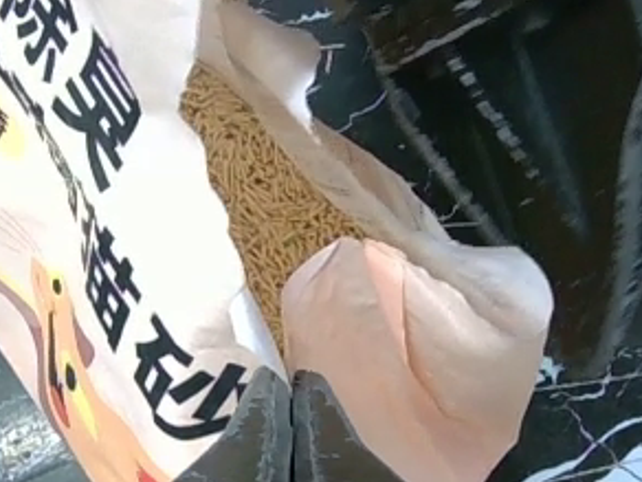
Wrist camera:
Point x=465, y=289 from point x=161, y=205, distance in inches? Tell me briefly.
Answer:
roughly 2.1 inches
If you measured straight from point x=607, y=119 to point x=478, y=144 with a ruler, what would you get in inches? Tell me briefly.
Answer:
I'd say 1.3 inches.
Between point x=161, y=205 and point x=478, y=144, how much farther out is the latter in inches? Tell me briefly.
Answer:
Depth difference is 1.0 inches.
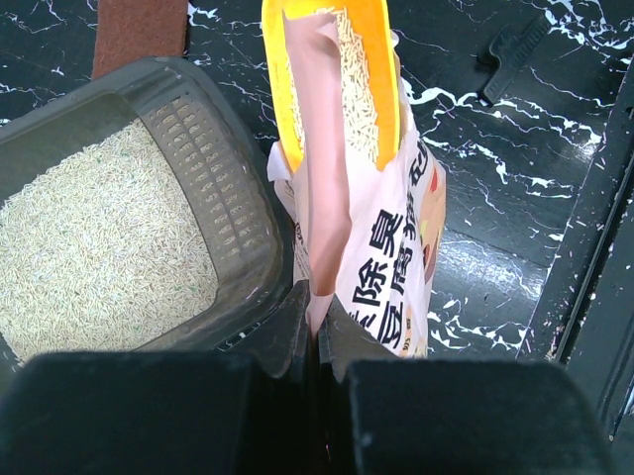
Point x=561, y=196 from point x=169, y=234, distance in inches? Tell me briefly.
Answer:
roughly 15.3 inches
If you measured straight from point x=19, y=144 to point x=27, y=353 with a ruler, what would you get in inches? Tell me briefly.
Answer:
I'd say 8.4 inches.
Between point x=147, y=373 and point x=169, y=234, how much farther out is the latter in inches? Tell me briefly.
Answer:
Depth difference is 13.7 inches.
